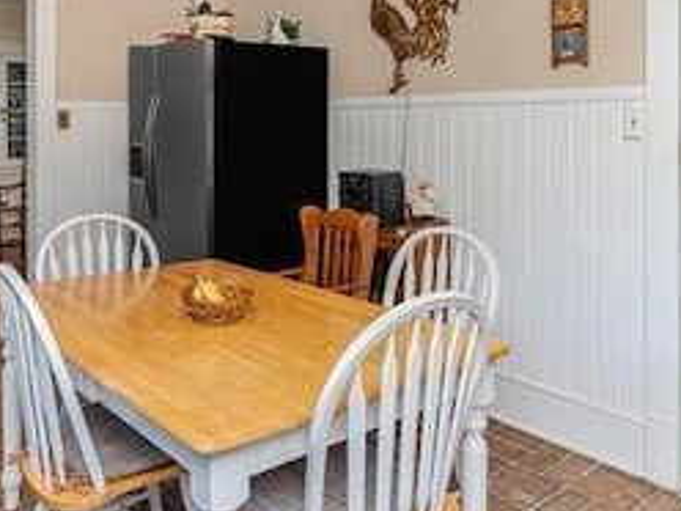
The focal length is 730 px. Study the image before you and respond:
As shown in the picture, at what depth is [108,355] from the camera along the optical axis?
1749mm

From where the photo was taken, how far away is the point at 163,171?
378 centimetres

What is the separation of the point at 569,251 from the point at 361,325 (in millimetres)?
1256

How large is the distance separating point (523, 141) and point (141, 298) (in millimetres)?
1663

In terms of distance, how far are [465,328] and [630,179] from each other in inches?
55.2

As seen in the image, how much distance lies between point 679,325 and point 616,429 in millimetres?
490

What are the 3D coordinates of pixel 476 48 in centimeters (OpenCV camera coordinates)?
(60, -93, 315)

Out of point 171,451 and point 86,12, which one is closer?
point 171,451

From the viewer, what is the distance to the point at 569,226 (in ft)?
9.56

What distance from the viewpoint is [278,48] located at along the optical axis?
3.71m

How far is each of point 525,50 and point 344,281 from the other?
3.94 feet

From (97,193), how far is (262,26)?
1.45 m

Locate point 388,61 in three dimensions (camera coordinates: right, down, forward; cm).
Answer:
(24, -100, 362)

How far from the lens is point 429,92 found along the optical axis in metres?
3.41

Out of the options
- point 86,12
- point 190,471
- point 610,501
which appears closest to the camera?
point 190,471

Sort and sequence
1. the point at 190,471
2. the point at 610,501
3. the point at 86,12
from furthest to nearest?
the point at 86,12 → the point at 610,501 → the point at 190,471

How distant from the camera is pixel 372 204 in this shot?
3.32 metres

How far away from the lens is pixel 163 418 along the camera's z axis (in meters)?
1.43

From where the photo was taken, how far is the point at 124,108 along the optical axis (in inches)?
176

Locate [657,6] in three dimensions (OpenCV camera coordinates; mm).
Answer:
(1100, -871, 2455)

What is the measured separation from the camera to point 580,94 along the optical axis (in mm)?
2749

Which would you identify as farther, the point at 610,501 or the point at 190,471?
the point at 610,501
